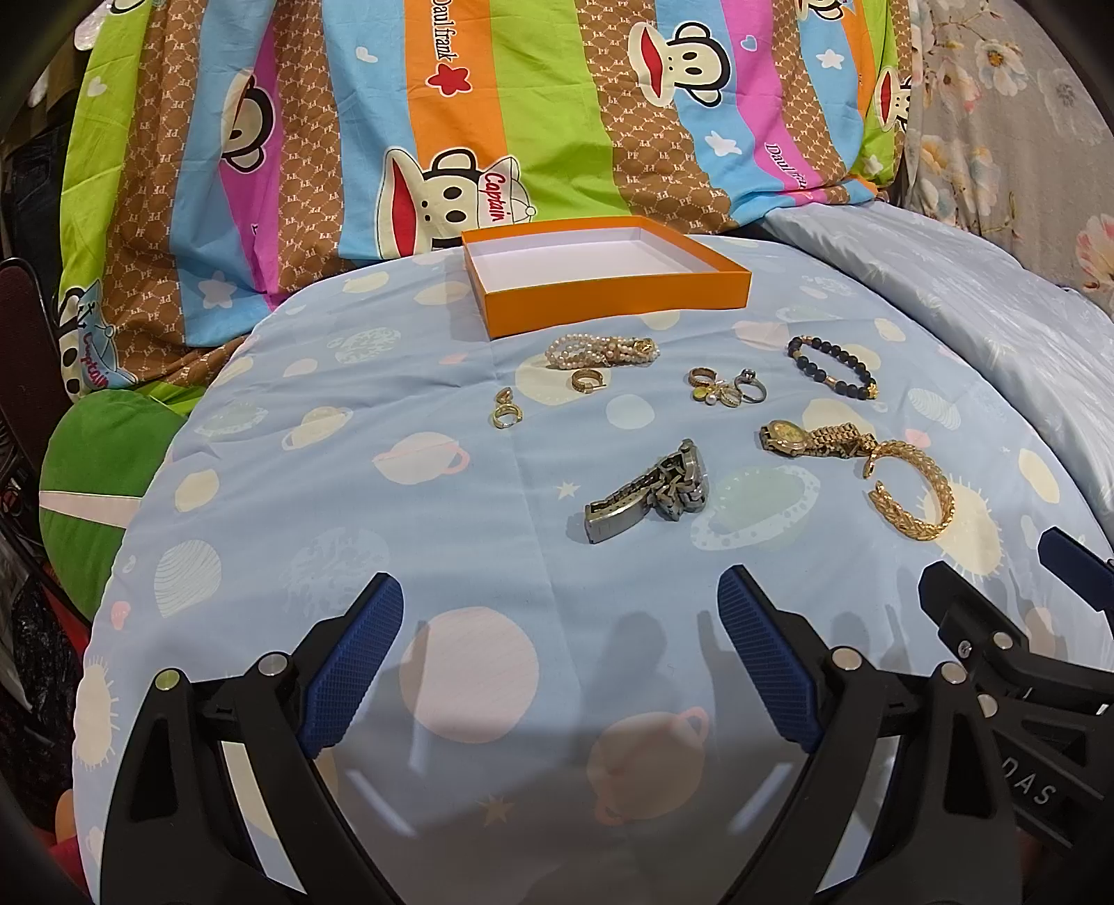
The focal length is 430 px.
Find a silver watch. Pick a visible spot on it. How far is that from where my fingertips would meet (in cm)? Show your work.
Where the fingertips would meet: pixel (556, 564), depth ≈ 13.1 cm
Silver watch: pixel (648, 491), depth ≈ 16.6 cm
Forward = object depth - fingertip depth = 16.6 - 13.1 = 3.5 cm
Right of the fingertips ≈ 3.6 cm
Down from the fingertips ≈ -1.9 cm
Distance = sqrt(forward^2 + right^2 + down^2) = sqrt(3.5^2 + 3.6^2 + (-1.9)^2) = 5.4 cm
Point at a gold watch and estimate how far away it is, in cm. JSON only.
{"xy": [805, 442], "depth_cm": 18.6}
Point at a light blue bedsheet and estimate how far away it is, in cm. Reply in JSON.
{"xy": [349, 488], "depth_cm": 18.4}
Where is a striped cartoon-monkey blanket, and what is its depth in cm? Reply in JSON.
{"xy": [558, 105], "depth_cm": 47.3}
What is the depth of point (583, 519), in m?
0.167
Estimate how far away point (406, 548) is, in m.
0.159
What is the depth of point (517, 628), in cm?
13.5
